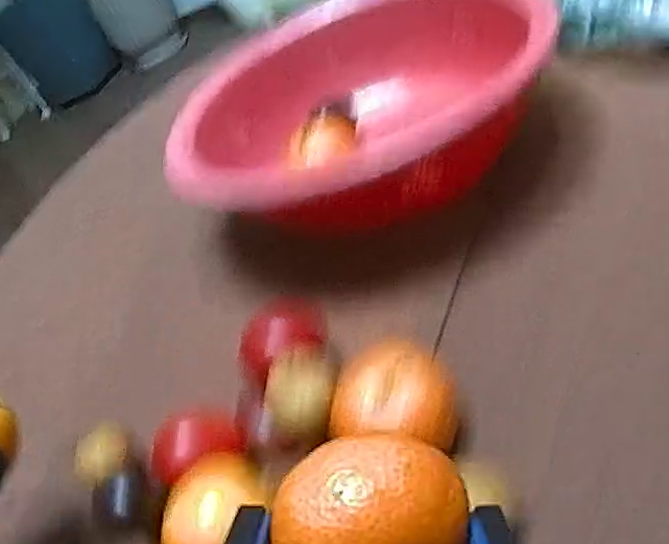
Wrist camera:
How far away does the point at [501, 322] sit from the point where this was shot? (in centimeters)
From where the picture was taken, the point at [501, 322] is about 22.0 cm away.
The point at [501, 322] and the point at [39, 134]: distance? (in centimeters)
From the point at [501, 322] to the point at [39, 134] it is 273.7 cm.
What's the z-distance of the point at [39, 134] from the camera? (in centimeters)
In camera coordinates, the point at [39, 134] has a depth of 252.3 cm.
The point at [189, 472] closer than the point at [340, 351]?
Yes.
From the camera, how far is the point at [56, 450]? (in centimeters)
The point at [56, 450] sits 27.6 cm from the camera.
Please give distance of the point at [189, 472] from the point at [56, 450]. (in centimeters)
Measured in 3D, the distance from the point at [189, 472] to the point at [56, 450] is 12.3 cm.
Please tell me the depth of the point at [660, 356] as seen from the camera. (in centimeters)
The camera is separated from the point at [660, 356] by 18.3 cm.
